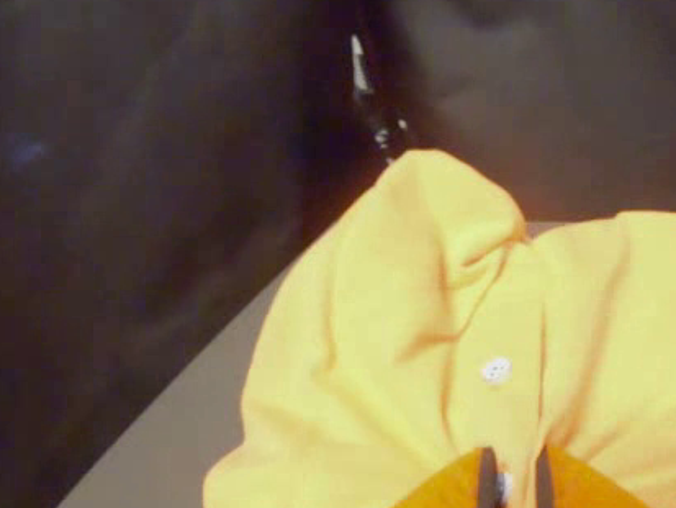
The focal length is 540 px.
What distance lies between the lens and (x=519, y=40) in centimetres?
43.2

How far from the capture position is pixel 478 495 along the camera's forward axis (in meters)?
0.111

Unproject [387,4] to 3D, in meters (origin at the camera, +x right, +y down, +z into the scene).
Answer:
(0.030, -0.277, 0.473)

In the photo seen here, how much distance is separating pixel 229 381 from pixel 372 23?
0.413 m

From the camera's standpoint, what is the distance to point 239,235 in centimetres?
38.9

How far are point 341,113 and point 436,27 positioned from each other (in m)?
0.135

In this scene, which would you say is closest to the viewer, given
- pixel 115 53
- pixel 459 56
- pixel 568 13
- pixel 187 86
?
pixel 115 53

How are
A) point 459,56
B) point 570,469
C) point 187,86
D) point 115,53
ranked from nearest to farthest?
point 570,469 < point 115,53 < point 187,86 < point 459,56

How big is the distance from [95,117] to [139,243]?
0.095m

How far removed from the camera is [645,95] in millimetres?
393

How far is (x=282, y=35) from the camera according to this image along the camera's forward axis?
1.217 ft

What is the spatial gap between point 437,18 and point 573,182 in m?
0.233

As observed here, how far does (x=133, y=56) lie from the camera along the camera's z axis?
11.98 inches

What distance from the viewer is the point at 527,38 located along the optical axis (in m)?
0.426

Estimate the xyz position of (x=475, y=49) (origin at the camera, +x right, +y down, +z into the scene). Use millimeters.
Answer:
(118, -222, 462)

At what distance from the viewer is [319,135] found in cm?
43.6

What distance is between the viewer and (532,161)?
1.661 ft

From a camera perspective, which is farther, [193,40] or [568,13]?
[568,13]

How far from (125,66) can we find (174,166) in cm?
8.2

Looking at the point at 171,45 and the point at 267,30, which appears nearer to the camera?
the point at 171,45

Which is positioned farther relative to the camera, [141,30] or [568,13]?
[568,13]

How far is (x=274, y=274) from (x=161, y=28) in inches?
8.64

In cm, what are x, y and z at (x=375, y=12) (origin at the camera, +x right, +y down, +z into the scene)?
(2.0, -27.1, 48.3)
